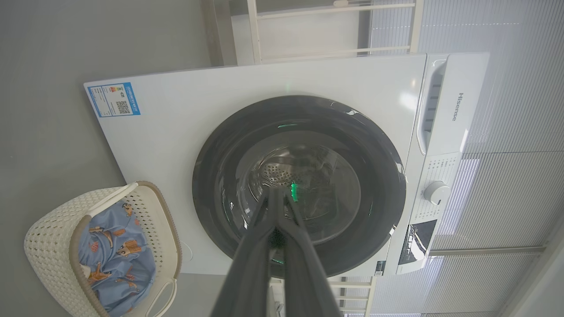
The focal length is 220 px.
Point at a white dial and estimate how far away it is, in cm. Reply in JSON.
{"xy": [436, 192], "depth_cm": 45.9}
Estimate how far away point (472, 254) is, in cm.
144.9
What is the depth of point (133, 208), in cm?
49.9
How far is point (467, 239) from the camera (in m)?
1.41
